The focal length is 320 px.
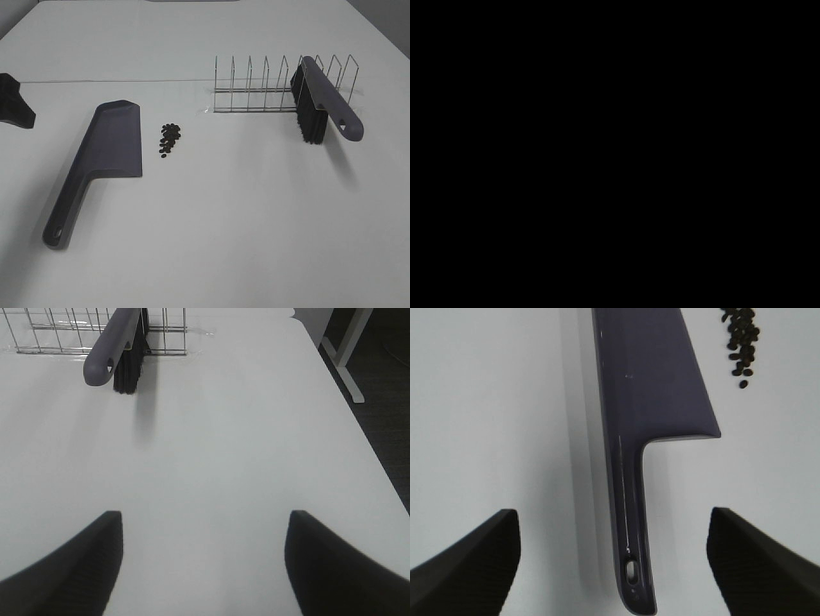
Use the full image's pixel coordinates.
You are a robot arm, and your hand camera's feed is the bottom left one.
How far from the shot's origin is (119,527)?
0.369ft

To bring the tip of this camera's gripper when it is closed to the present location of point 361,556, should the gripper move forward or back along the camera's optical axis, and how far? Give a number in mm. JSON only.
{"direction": "back", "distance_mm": 33}

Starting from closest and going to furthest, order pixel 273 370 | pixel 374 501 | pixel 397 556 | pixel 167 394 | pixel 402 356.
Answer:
pixel 397 556 < pixel 374 501 < pixel 167 394 < pixel 273 370 < pixel 402 356

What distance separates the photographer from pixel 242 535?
14.75 inches

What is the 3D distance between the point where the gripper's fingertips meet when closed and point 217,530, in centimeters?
26.4

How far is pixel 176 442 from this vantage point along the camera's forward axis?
0.457 metres

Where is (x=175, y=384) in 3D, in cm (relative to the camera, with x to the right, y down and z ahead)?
(-5.0, -11.2, 53.9)

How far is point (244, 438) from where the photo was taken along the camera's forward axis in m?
0.471

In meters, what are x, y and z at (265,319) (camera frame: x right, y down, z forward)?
(0.129, -0.279, 0.688)

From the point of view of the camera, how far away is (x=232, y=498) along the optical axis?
405 millimetres

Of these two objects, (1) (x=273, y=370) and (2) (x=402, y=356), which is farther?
(2) (x=402, y=356)

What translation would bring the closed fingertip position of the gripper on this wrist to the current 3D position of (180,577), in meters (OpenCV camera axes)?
(-0.026, 0.103, 0.221)

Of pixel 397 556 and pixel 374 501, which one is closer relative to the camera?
pixel 397 556

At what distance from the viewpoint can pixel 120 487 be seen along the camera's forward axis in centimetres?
40.5

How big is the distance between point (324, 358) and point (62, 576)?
1.769m

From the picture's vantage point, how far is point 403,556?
0.371 meters

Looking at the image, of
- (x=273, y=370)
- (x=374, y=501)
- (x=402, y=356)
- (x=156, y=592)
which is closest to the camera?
(x=156, y=592)

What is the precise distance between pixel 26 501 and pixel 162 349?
353 mm

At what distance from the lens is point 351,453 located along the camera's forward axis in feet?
1.524

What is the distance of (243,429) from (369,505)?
19.6 centimetres

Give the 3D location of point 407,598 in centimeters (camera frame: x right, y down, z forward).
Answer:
(4.2, 3.0, 6.6)

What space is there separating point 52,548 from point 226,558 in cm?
19.0

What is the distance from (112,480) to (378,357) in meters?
1.756

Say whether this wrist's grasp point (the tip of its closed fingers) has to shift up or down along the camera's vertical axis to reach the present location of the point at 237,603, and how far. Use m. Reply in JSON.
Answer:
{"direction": "down", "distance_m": 0.124}

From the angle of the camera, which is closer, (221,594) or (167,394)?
(221,594)

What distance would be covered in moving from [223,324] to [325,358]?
3.792 feet

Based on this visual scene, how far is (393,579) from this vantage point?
0.075 meters
